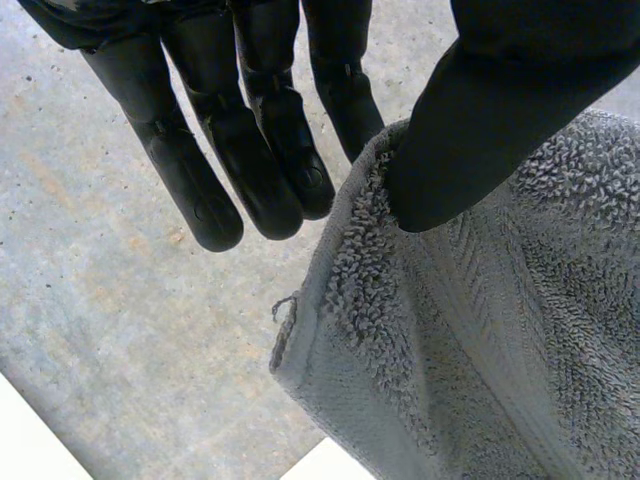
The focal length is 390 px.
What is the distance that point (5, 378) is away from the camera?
575mm

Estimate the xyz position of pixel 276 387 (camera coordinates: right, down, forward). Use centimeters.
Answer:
(-7.3, 23.6, 64.2)

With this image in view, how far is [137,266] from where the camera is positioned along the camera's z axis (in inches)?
24.31

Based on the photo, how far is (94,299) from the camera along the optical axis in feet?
1.988

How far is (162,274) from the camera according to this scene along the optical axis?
2.043 feet

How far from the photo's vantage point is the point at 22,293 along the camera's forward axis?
1.939 ft

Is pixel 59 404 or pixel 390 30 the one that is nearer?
pixel 59 404

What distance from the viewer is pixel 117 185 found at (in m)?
0.618

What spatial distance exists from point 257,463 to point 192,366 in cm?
19.0

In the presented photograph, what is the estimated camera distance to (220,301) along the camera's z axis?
634 millimetres

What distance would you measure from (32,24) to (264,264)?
521mm

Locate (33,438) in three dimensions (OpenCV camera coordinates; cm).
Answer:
(-40.2, 27.3, 54.5)

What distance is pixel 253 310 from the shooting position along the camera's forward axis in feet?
2.105

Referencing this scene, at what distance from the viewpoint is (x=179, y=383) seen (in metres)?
0.619

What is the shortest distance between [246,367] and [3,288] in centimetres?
38.6

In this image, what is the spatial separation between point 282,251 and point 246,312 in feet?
0.379

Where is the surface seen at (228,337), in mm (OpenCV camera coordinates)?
(-149, 152, 634)

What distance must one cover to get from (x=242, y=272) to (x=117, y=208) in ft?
0.722

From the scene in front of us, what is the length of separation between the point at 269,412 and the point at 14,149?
57.3cm
